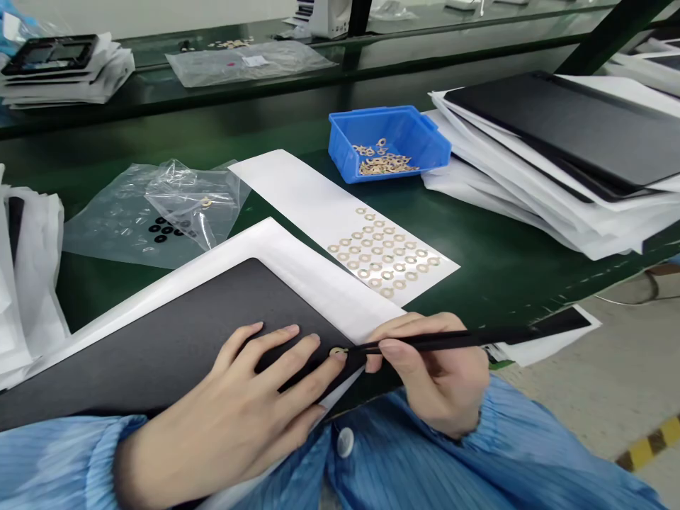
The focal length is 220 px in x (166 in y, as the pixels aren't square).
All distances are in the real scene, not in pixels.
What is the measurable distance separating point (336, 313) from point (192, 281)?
0.138 meters

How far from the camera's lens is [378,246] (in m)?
0.265

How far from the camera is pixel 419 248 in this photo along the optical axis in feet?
0.895

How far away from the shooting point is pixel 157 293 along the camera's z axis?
0.171 metres

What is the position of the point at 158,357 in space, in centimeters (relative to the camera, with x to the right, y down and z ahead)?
(-14.3, 10.8, 15.0)

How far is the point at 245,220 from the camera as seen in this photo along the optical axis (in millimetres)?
259

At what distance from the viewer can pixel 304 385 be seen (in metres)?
0.137

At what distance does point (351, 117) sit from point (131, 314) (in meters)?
0.401

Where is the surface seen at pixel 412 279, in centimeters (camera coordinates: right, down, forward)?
(7.3, 3.4, 25.0)

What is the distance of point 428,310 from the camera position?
0.768 feet

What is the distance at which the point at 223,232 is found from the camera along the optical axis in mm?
240

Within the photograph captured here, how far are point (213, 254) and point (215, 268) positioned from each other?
1.9 centimetres

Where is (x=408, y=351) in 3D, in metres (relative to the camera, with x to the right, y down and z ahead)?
(0.039, 0.077, 0.143)

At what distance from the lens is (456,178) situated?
313 millimetres

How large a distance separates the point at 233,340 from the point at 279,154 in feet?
1.117

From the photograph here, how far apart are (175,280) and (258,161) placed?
0.257 m

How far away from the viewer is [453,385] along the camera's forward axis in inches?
5.73

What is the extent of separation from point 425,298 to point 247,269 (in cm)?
18.2
